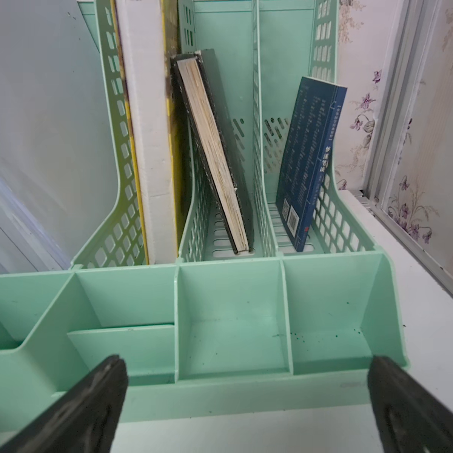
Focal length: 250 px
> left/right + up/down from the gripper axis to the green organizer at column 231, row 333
Left: 0.9 cm / down: 8.5 cm.
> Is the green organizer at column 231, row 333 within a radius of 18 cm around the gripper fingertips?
Yes.
